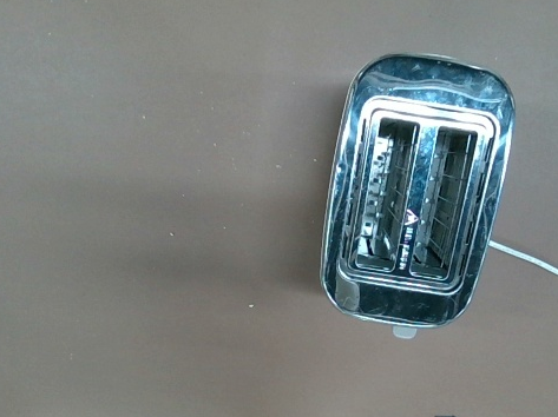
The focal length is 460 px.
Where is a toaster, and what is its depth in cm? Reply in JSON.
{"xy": [419, 205], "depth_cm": 42.0}
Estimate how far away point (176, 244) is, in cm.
61.9
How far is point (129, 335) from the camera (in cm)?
65.5
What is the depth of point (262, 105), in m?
0.571
